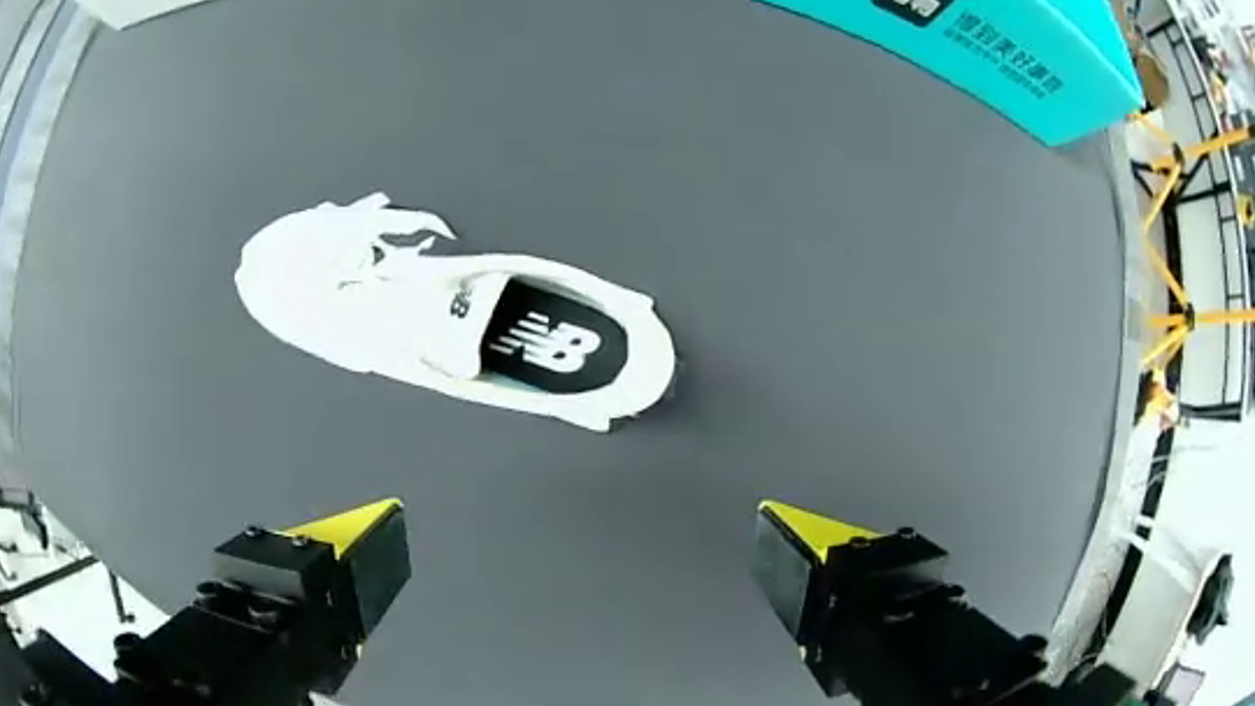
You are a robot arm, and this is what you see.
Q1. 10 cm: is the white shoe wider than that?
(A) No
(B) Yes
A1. A

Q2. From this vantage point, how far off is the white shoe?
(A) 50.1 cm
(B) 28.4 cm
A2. B

